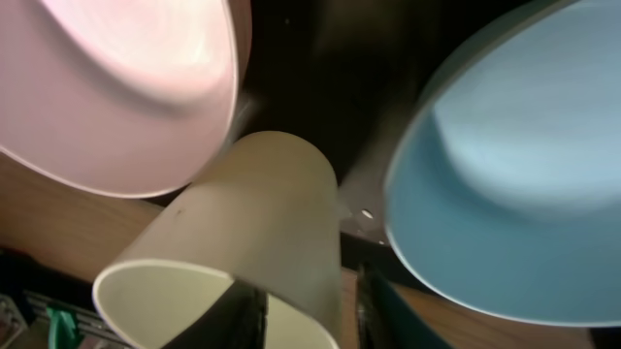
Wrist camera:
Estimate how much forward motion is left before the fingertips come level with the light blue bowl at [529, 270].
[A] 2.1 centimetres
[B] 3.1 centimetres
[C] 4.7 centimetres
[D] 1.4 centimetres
B
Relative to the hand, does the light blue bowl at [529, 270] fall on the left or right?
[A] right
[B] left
A
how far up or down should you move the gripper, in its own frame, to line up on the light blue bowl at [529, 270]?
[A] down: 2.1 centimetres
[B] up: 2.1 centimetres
A
